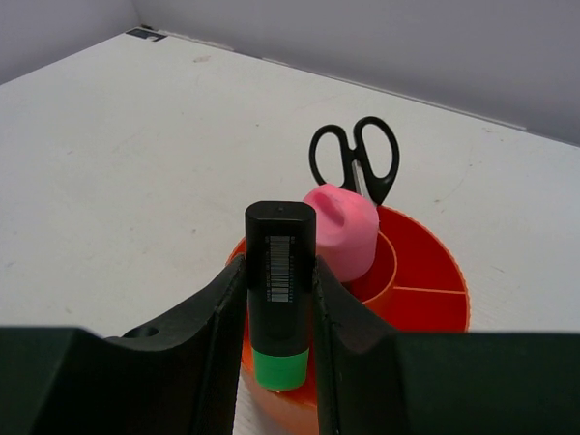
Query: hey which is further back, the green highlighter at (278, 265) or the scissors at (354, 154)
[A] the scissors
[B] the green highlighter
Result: [A] the scissors
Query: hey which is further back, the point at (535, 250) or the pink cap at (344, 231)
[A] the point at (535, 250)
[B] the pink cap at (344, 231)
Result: [A] the point at (535, 250)
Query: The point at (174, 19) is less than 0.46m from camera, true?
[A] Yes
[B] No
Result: [B] No
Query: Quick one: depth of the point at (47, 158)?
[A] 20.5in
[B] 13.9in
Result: [A] 20.5in
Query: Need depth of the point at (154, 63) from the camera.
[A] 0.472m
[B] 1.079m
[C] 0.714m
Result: [C] 0.714m
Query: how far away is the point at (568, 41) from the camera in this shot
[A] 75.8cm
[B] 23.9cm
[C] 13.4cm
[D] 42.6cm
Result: [D] 42.6cm
